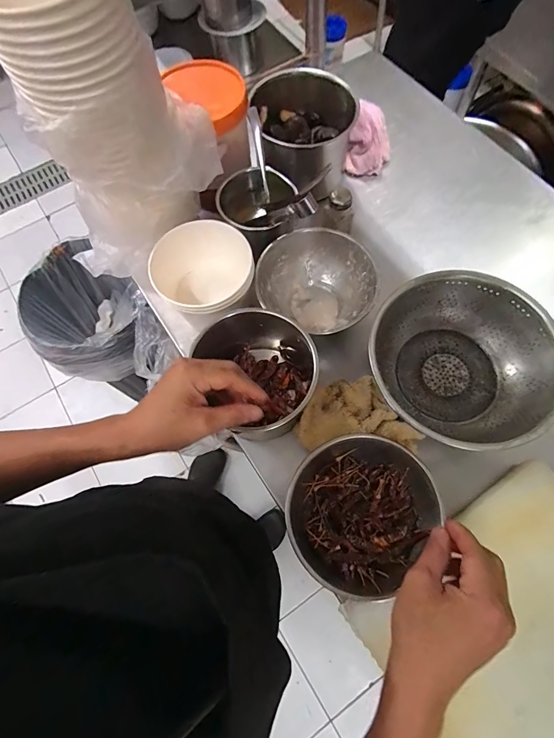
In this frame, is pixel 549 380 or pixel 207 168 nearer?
pixel 549 380

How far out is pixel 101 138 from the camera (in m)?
0.388

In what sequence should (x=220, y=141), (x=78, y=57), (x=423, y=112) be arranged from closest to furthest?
1. (x=78, y=57)
2. (x=220, y=141)
3. (x=423, y=112)

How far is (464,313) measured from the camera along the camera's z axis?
0.488 meters

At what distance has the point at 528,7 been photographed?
1319mm

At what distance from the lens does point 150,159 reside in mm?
421

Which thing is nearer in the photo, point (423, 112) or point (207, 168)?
point (207, 168)

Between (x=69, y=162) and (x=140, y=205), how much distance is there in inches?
3.16

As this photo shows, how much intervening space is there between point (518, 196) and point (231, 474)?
3.785 feet

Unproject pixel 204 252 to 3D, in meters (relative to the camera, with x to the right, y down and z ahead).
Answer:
(-0.105, -0.170, 0.537)

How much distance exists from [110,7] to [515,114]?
1.004 meters

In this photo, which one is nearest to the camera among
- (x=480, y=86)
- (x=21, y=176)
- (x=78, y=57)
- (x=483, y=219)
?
(x=78, y=57)

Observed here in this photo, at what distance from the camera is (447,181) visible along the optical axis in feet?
2.143

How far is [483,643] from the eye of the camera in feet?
0.791

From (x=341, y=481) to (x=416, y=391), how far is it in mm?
160

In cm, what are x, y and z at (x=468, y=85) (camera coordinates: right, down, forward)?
(85.9, -125.7, 160.7)

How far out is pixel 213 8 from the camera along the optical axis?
1.178 m

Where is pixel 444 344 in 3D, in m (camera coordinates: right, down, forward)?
(0.240, -0.032, 0.497)

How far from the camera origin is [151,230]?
51.1 cm

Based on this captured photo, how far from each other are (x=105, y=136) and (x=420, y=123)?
63.3 cm

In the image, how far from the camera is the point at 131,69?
35.9 centimetres

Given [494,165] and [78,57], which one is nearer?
[78,57]

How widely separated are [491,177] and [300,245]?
0.406 metres
